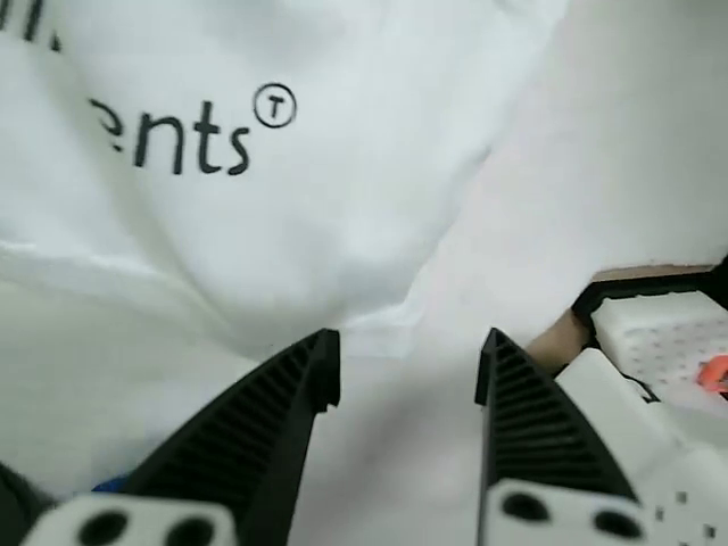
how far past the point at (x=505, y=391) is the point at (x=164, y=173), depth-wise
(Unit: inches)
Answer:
~1.5 inches
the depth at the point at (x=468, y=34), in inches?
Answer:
~5.6 inches
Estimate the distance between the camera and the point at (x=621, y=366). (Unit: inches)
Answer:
~8.1 inches
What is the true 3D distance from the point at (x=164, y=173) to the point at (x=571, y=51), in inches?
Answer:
~4.8 inches
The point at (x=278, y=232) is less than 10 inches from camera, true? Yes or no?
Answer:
Yes
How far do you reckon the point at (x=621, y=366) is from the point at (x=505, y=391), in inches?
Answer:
~5.1 inches
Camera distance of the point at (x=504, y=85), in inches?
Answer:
~6.0 inches
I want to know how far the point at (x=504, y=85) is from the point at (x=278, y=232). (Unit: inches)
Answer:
~3.2 inches
